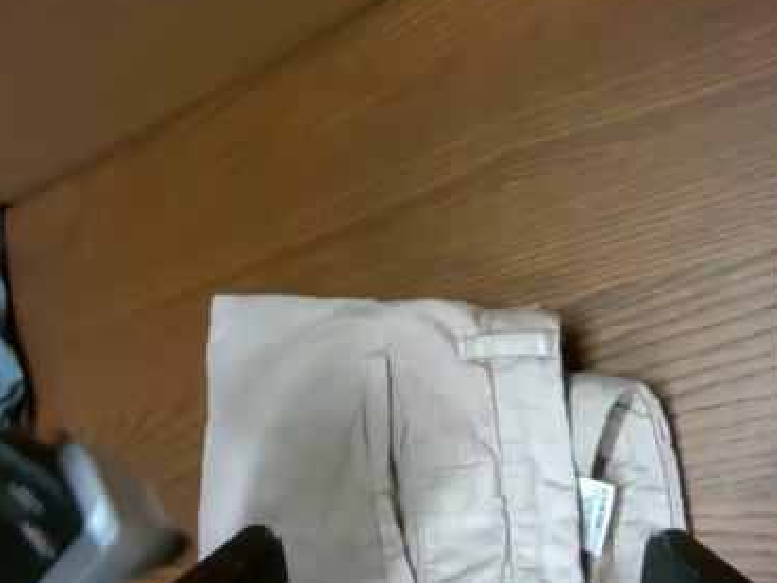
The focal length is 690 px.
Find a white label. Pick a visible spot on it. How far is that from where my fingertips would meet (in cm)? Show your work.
Where the fingertips would meet: pixel (459, 565), depth ≈ 9.5 cm
White label: pixel (596, 493), depth ≈ 34.7 cm
Forward = object depth - fingertip depth = 34.7 - 9.5 = 25.2 cm
Right of the fingertips ≈ 6.9 cm
Down from the fingertips ≈ 5.6 cm
Distance = √(forward² + right² + down²) = √(25.2² + 6.9² + 5.6²) = 26.7 cm
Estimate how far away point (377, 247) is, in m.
0.47
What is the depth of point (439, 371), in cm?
38.4
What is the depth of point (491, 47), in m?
0.45
